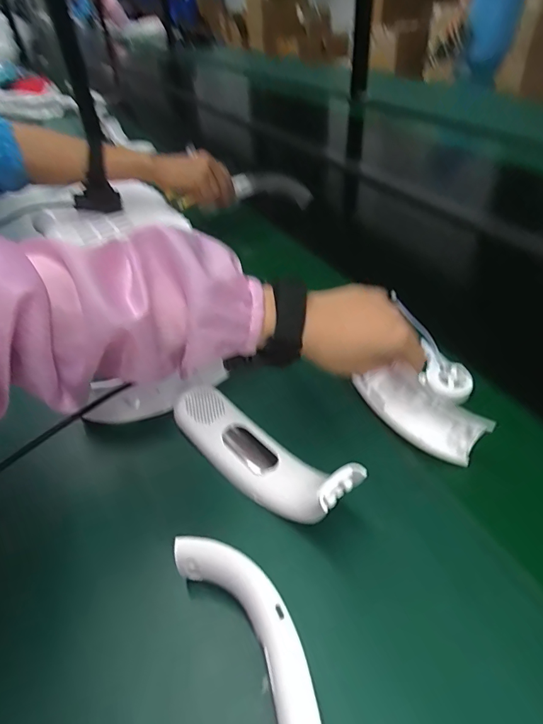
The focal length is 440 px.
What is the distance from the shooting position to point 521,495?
676mm

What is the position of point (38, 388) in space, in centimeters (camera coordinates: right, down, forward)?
(-17.3, 2.0, 32.5)

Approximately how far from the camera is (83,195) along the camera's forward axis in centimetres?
67.8

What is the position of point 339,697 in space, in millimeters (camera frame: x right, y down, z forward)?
(59, 289, 376)

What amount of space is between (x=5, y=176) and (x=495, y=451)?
2.848 feet

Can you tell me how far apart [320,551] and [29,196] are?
2.145 feet

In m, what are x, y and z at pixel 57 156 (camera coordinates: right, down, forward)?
(-0.370, -0.355, 0.753)

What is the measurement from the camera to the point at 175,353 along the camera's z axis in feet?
1.039

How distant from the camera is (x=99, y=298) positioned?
0.285m

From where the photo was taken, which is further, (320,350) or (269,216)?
(269,216)

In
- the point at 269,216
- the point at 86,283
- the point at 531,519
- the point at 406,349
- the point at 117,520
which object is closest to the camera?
the point at 86,283

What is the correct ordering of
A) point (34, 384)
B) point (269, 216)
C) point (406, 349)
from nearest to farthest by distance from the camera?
point (34, 384) < point (406, 349) < point (269, 216)

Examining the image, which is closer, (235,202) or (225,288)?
(225,288)

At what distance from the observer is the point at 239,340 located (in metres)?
0.313

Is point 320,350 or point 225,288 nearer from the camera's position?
point 225,288

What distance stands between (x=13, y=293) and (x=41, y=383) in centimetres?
8.5

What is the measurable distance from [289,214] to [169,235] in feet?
1.944

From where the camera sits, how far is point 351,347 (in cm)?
34.1

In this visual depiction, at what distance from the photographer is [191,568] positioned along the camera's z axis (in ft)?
0.957

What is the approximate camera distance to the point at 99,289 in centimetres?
28.5

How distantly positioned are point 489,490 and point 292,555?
1.375 feet

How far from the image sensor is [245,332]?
30.9cm
